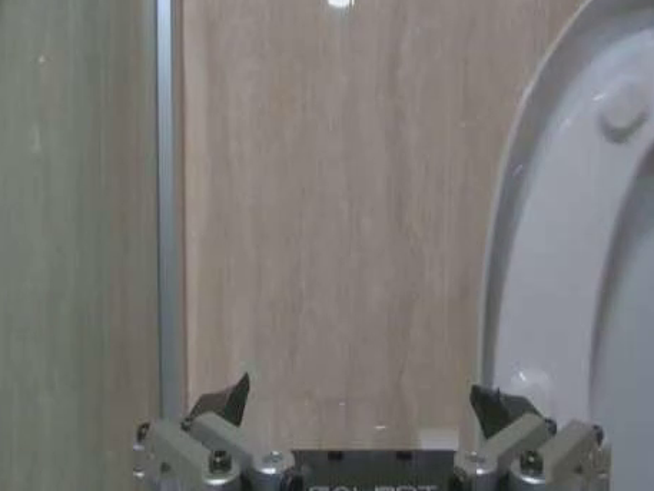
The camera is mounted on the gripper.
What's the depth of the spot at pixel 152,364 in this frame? Approximately 71.9 centimeters.
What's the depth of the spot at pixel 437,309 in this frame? Approximately 74.3 centimeters.
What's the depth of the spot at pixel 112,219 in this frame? Approximately 72.8 centimeters.
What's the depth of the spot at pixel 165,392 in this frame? Approximately 73.5 centimeters.
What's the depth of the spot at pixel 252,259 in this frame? Approximately 76.3 centimeters.
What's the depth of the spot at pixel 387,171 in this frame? Approximately 74.7 centimeters.
